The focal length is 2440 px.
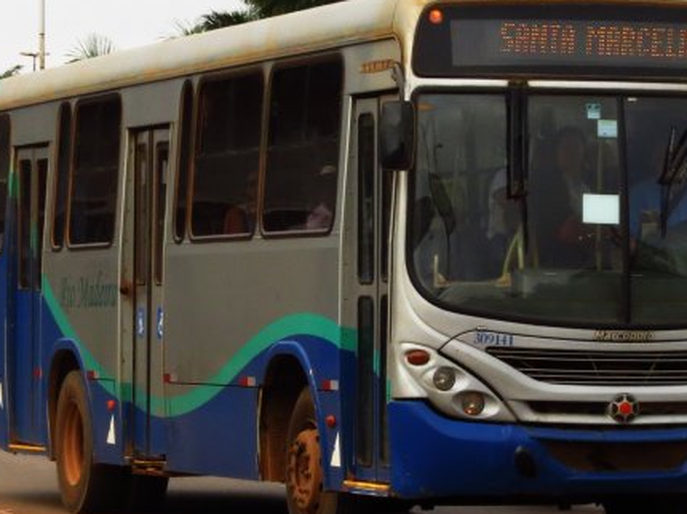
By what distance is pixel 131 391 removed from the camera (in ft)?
54.0

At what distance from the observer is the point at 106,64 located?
17.3 m

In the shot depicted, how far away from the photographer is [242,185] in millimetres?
14712

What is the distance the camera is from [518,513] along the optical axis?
17562mm

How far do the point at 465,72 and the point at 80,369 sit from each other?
221 inches

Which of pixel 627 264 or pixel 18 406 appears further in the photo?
pixel 18 406

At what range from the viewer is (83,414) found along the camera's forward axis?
17.1 meters

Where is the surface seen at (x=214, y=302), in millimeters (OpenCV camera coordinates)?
(-793, 281, 15054)

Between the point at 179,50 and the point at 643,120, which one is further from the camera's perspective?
the point at 179,50

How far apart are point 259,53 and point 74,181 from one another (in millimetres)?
3398

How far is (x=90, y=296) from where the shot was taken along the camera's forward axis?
17.2 meters

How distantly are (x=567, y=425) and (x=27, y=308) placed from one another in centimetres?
700

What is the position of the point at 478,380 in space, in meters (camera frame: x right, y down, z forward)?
(0.68, 0.63, 12.35)

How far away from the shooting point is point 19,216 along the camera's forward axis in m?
18.6

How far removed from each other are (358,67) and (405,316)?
162 centimetres

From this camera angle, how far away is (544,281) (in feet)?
40.9

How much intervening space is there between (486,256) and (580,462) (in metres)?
1.16

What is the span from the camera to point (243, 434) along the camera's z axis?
47.7 feet

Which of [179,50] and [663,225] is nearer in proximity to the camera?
[663,225]

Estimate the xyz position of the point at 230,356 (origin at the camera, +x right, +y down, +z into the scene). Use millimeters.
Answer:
(-683, 605, 14792)

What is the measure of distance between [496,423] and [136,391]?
15.1 feet
